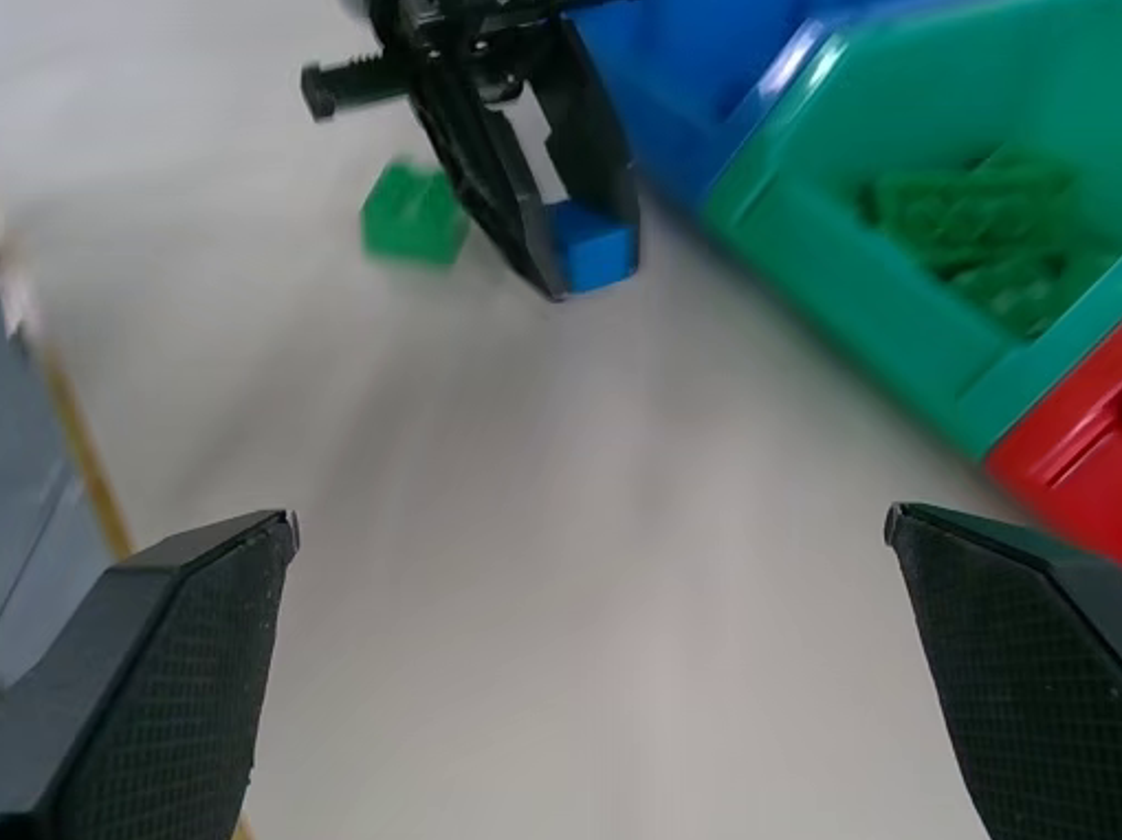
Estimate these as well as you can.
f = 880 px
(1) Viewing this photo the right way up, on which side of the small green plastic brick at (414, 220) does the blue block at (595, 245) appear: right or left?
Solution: right
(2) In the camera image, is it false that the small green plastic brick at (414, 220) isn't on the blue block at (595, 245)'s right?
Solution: no
